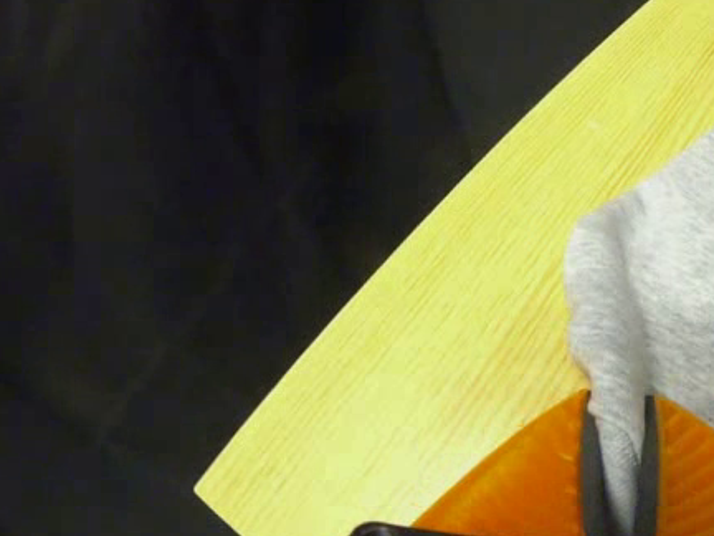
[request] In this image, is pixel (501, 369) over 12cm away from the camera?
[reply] Yes.
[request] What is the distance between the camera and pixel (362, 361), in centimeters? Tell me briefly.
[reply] The distance between the lens and pixel (362, 361) is 19.3cm.
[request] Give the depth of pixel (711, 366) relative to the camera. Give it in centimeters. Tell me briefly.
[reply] From the lens, pixel (711, 366) is about 12.5cm away.
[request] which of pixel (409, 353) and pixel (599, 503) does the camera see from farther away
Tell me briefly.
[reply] Checking pixel (409, 353) against pixel (599, 503), the farther from the camera turns out to be pixel (409, 353).
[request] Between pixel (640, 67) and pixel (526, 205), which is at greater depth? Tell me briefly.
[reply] Comparing pixel (640, 67) with pixel (526, 205), the object at greater depth is pixel (640, 67).
